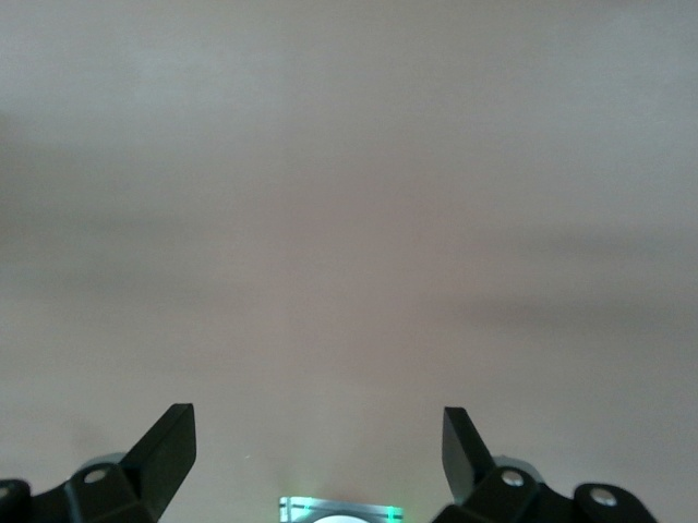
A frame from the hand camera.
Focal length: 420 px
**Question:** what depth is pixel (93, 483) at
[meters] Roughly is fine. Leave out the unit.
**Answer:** 0.10

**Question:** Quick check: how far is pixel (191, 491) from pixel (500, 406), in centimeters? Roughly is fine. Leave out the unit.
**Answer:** 50

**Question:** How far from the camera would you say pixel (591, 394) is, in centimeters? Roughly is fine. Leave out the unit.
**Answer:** 56

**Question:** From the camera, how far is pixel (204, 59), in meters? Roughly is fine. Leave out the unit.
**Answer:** 0.48

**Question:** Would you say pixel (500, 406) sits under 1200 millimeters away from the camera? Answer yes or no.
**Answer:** Yes.

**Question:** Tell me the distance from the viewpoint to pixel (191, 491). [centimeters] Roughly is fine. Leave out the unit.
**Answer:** 67

